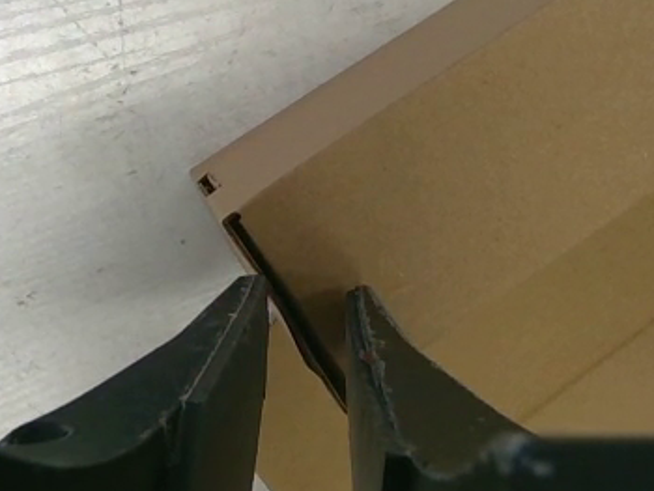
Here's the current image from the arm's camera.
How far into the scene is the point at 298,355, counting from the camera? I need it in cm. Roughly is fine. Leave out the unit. 23
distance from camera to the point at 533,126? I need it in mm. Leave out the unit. 155
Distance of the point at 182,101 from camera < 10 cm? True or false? False.
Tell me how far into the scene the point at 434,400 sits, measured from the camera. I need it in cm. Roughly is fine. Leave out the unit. 9
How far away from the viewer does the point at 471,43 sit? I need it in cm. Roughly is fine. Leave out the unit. 16
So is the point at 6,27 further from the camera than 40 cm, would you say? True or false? False.
